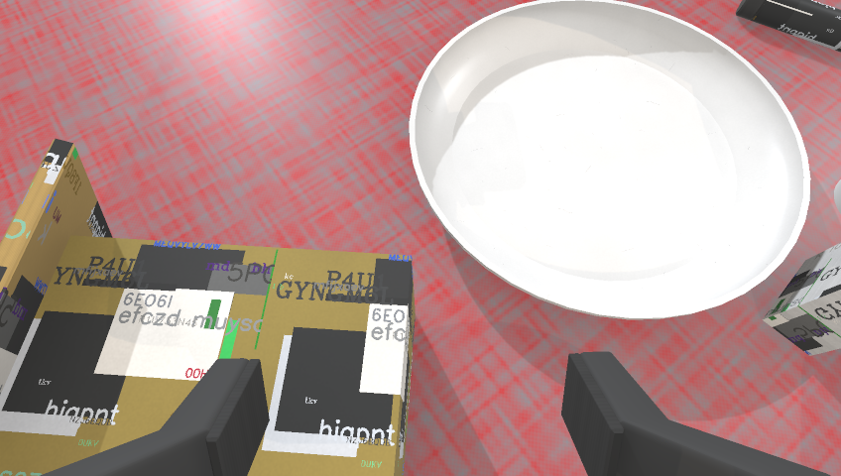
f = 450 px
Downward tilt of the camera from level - 65°
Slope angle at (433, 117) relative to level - 32°
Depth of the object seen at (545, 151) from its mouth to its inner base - 0.6 inches
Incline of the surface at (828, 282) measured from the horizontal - 90°
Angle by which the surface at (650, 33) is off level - 43°
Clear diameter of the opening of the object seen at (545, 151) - 6.9 inches
